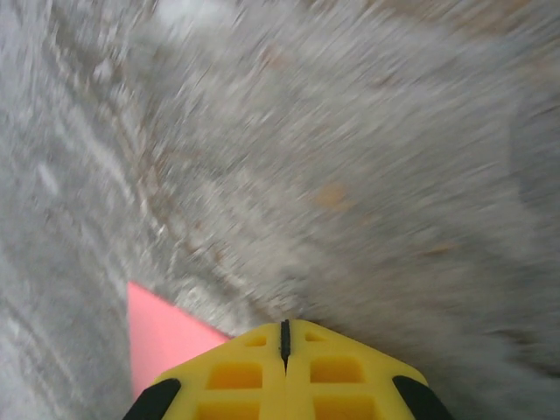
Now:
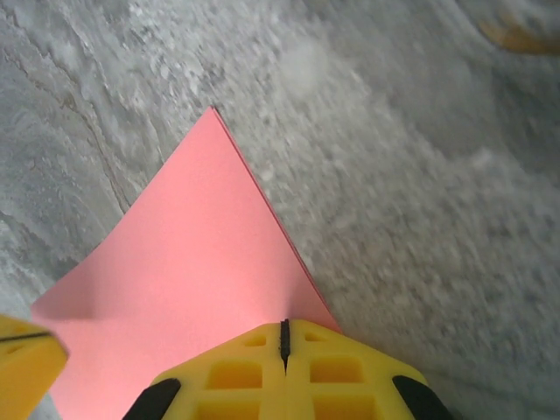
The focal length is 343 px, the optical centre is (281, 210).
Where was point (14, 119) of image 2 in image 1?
[62, 283]
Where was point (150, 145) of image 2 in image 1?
hidden
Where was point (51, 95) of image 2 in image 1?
[99, 296]
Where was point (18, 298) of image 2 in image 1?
[30, 397]
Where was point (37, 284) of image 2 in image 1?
[52, 401]
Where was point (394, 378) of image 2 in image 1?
on the gripper
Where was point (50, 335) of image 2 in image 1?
out of view
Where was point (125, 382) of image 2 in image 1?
out of view
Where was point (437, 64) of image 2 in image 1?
out of view
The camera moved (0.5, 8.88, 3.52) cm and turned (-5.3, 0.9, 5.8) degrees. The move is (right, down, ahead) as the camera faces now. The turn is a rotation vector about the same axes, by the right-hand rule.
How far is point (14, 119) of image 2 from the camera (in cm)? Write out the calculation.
Match in image 1: (62, 283)
Lens distortion: small
Without the rotation = (62, 283) rotated by (5.3, -0.9, -5.8) degrees = (65, 273)
Disparity in y = 273 - 119 = 154 px
Pixels from centre = 273 - 210 = 63 px
Depth = (focal length * move down - pixels from centre * move ahead) / disparity = (343 * 8.88 - 63 * 3.52) / 154 = (3045.84 - 221.76) / 154 = 2824.08 / 154 = 18.3 cm
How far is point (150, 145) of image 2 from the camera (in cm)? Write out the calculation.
Match in image 1: hidden, so can't triangulate
Depth ≈ 11.2 cm
